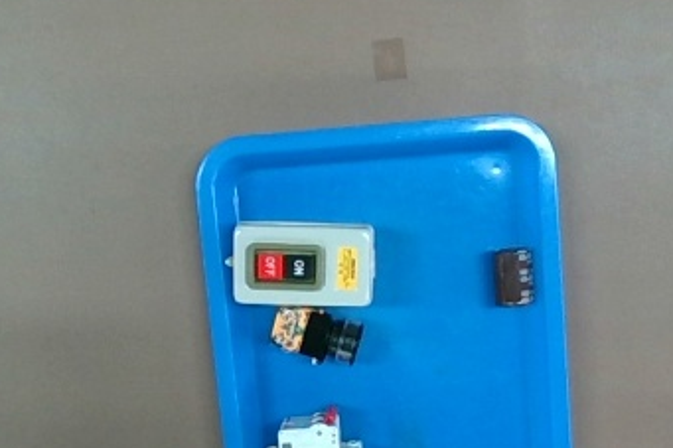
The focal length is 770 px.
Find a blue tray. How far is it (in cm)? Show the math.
Pixel: (454, 403)
Edges: (214, 356), (564, 327)
Size in pixels = sqrt((564 - 214)**2 + (356 - 327)**2) = 351 px
Physical size ~ 26.2 cm
Depth = focal length * physical size / size in pixels = 770 * 26.2 / 351 = 57.5 cm
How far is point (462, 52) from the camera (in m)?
0.573
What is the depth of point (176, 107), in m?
0.577
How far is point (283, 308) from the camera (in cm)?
56.7
